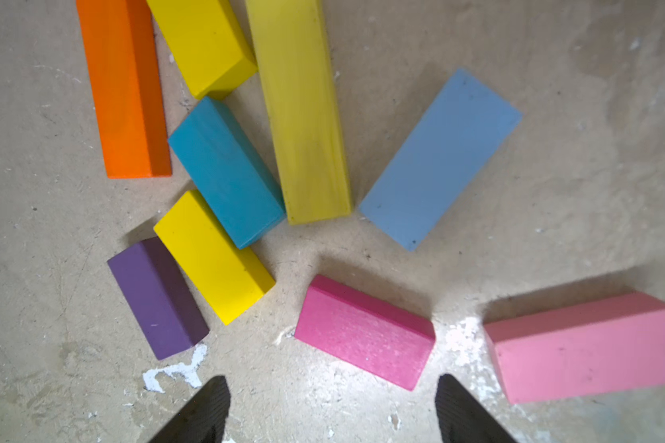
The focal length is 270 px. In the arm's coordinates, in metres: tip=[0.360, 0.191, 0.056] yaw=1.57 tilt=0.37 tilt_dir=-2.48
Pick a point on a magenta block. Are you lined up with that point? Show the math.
Magenta block: at (362, 331)
Where the gripper would land: (346, 342)
Offset right in the image: about 0.007 m
Offset up in the image: about 0.006 m
Image right, in the arm's axes = (cos(yaw), sin(yaw)) = (cos(1.57), sin(1.57)) = (0.001, 1.000)
Image up, in the arm's axes = (-sin(yaw), cos(yaw)) = (-1.000, 0.001)
Move = offset right * image right + offset up * image up = 0.007 * (0.001, 1.000) + 0.006 * (-1.000, 0.001) = (-0.006, 0.007) m
Goal = tip + move = (0.360, 0.191) + (-0.006, 0.007) = (0.354, 0.198) m
Length of the move = sqrt((-0.006)^2 + 0.007^2) = 0.009 m
Lined up (within 0.02 m)? 0.009 < 0.02, so yes
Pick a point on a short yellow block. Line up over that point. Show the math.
Short yellow block: at (206, 41)
Where the gripper would land: (346, 342)
Offset right in the image: about -0.062 m
Offset up in the image: about 0.123 m
Image right, in the arm's axes = (cos(yaw), sin(yaw)) = (cos(1.57), sin(1.57)) = (0.001, 1.000)
Image up, in the arm's axes = (-sin(yaw), cos(yaw)) = (-1.000, 0.001)
Move = offset right * image right + offset up * image up = -0.062 * (0.001, 1.000) + 0.123 * (-1.000, 0.001) = (-0.123, -0.062) m
Goal = tip + move = (0.360, 0.191) + (-0.123, -0.062) = (0.237, 0.129) m
Length of the move = sqrt((-0.123)^2 + (-0.062)^2) = 0.138 m
Lined up to begin with (within 0.02 m)? 0.138 >= 0.02, so no
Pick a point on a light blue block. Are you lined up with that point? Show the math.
Light blue block: at (441, 161)
Where the gripper would land: (346, 342)
Offset right in the image: about 0.035 m
Offset up in the image: about 0.076 m
Image right, in the arm's axes = (cos(yaw), sin(yaw)) = (cos(1.57), sin(1.57)) = (0.001, 1.000)
Image up, in the arm's axes = (-sin(yaw), cos(yaw)) = (-1.000, 0.001)
Move = offset right * image right + offset up * image up = 0.035 * (0.001, 1.000) + 0.076 * (-1.000, 0.001) = (-0.076, 0.035) m
Goal = tip + move = (0.360, 0.191) + (-0.076, 0.035) = (0.284, 0.226) m
Length of the move = sqrt((-0.076)^2 + 0.035^2) = 0.084 m
Lined up (within 0.02 m)? 0.084 >= 0.02, so no
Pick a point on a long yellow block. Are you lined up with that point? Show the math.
Long yellow block: at (301, 112)
Where the gripper would land: (346, 342)
Offset right in the image: about -0.021 m
Offset up in the image: about 0.095 m
Image right, in the arm's axes = (cos(yaw), sin(yaw)) = (cos(1.57), sin(1.57)) = (0.001, 1.000)
Image up, in the arm's axes = (-sin(yaw), cos(yaw)) = (-1.000, 0.001)
Move = offset right * image right + offset up * image up = -0.021 * (0.001, 1.000) + 0.095 * (-1.000, 0.001) = (-0.095, -0.021) m
Goal = tip + move = (0.360, 0.191) + (-0.095, -0.021) = (0.265, 0.170) m
Length of the move = sqrt((-0.095)^2 + (-0.021)^2) = 0.097 m
Lined up (within 0.02 m)? 0.097 >= 0.02, so no
